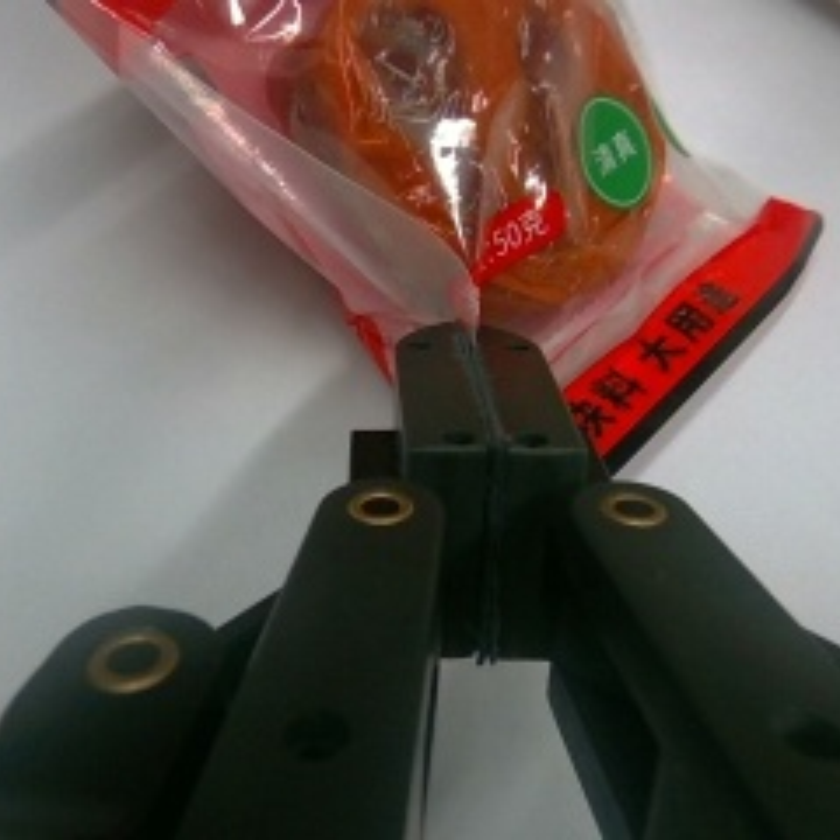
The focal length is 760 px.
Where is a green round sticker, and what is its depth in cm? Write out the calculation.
Location: (610, 131)
Edges: (607, 100), (625, 208)
Apparent span = sqrt((625 - 607)**2 + (208 - 100)**2) = 109 px
Real span ~ 1.5 cm
Depth = focal length * real span / apparent span = 760 * 1.5 / 109 = 10.5 cm
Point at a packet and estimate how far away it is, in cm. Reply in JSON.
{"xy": [432, 131], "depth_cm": 9.7}
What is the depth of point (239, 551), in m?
0.104
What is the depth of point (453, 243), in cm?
9.6
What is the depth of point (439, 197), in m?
0.096
